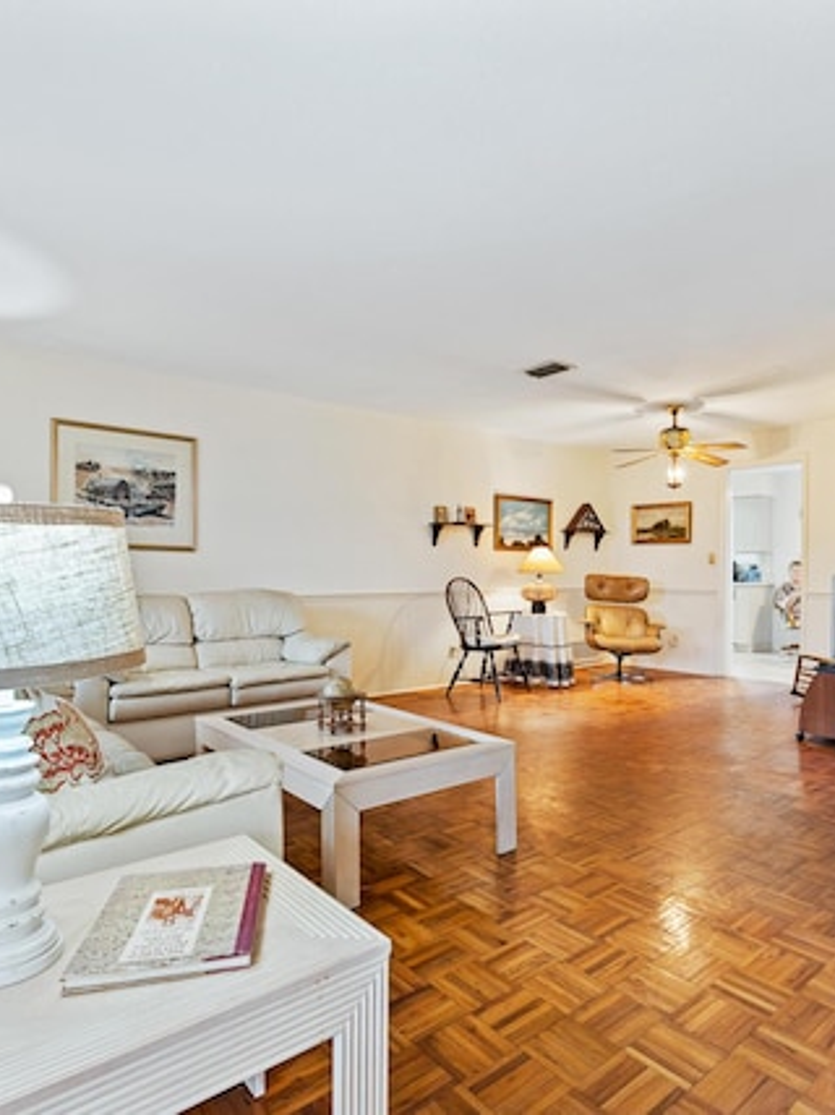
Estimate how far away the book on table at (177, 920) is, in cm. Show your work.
Opposite edges: (72, 952), (264, 923)
Physical size ≈ 30.3 cm
Size in pixels = √((264 - 72)² + (952 - 923)²) = 194 px
Focal length ≈ 680 px
Depth = focal length × physical size / size in pixels = 680 × 30.3 / 194 = 106.2 cm
